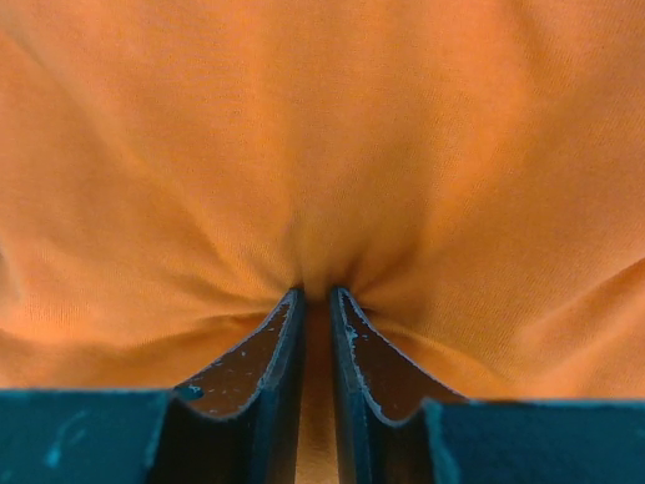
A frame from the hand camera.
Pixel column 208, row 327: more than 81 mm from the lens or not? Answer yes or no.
Yes.
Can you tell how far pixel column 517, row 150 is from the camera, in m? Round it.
About 0.11 m.
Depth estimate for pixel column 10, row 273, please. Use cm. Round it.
Close to 14 cm.
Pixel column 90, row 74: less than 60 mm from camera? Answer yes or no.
No.
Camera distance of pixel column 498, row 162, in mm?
That's 115 mm.
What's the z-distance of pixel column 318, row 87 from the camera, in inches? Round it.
4 in, roughly.
